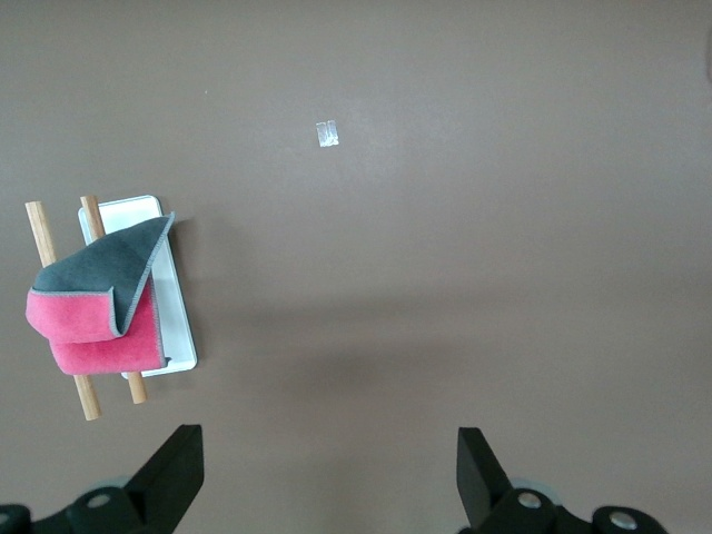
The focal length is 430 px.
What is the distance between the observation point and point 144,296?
19.18 inches

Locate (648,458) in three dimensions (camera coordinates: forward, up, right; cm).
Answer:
(60.5, -26.5, 40.9)

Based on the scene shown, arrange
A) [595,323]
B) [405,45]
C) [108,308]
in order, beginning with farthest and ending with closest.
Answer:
[595,323], [405,45], [108,308]

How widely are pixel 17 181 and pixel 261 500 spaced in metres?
0.548

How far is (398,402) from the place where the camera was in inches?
23.53

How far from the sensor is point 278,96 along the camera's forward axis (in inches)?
21.32

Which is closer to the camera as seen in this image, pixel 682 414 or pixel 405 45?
pixel 405 45

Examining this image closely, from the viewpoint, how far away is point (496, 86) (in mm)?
537

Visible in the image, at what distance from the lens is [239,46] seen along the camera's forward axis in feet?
1.750

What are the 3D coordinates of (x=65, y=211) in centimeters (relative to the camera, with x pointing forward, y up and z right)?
(56.6, 7.9, -39.0)

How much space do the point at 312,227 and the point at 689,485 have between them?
0.645m

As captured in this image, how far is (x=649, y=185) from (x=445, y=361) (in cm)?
34.9

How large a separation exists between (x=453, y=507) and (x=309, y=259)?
1.356 feet

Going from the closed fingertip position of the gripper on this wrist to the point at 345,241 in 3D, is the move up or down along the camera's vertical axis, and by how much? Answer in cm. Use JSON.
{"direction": "up", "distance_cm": 10.1}

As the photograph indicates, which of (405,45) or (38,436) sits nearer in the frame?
(405,45)

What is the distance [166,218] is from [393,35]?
0.357 metres

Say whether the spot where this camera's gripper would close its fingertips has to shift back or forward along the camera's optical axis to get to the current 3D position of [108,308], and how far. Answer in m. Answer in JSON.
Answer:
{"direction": "forward", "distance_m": 0.282}

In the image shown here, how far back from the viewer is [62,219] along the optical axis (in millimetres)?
567

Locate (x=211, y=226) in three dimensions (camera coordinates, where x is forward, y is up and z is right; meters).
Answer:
(0.566, 0.060, -0.194)

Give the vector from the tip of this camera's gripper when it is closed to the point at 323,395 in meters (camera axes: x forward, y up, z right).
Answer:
(0.433, -0.109, -0.040)

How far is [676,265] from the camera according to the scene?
566 millimetres

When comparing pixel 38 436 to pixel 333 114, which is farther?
pixel 38 436

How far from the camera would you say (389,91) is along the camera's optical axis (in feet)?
1.769

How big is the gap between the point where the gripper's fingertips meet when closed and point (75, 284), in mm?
399

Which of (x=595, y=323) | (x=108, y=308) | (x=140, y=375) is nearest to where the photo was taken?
(x=108, y=308)

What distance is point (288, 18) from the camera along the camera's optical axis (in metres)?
0.528

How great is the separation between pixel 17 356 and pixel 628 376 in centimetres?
84.6
